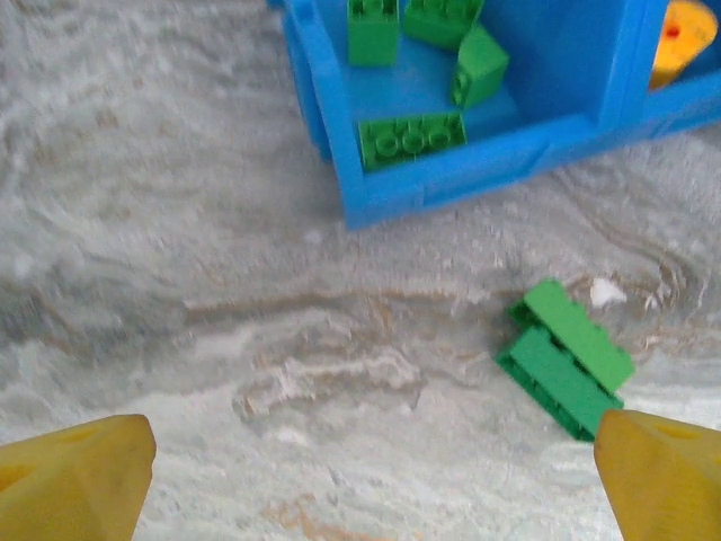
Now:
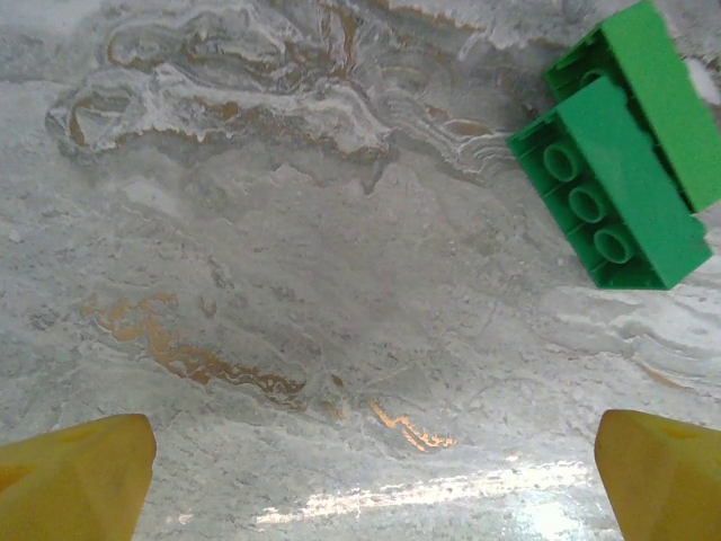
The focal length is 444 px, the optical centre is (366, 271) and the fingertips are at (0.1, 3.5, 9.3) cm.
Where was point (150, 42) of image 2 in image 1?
[279, 349]
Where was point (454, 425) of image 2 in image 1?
out of view
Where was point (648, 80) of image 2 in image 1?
[559, 322]
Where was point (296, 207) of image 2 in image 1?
[374, 427]
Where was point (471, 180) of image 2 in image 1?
[475, 388]
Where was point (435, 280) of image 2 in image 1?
[466, 456]
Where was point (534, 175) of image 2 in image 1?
[514, 376]
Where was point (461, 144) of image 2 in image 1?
[464, 367]
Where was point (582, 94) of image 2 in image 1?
[521, 341]
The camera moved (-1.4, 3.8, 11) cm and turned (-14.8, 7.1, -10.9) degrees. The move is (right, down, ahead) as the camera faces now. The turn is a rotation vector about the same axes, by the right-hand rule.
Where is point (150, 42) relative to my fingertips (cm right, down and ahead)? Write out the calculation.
Match in image 1: (279, 349)
Lens distortion: small
With the camera's turn undone = (279, 349) rotated by (14.8, -7.1, 10.9) degrees = (218, 211)
Disparity in y = 211 - 42 = 169 px
Pixels from centre = 211 - 271 = -60 px
Depth = (focal length * move down - pixels from centre * move ahead) / disparity = (444 * 3.8 - (-60) * 11) / 169 = (1687.2 - (-660)) / 169 = 2347.2 / 169 = 13.9 cm
Right of the camera ~ -6.9 cm
Down from the camera ~ -7.3 cm
From the fingertips = (right, down, depth) - fingertips = (-6.9, -7.3, 13.9) - (0.1, 3.5, 9.3) = (-7.0, -10.8, 4.6) cm
Between the fingers? no
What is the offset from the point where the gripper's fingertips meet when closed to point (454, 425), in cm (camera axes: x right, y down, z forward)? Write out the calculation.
Match in image 1: out of view, so can't triangulate
Estimated depth ~ 14.9 cm
Right of the camera = (x - centre x) * depth / focal length = (454 - 366) * 14.9 / 444 = 3.0 cm
Down from the camera = (y - centre y) * depth / focal length = (425 - 271) * 14.9 / 444 = 5.2 cm
From the fingertips = (right, down, depth) - fingertips = (3.0, 5.2, 14.9) - (0.1, 3.5, 9.3) = (2.9, 1.7, 5.6) cm
Between the fingers? no
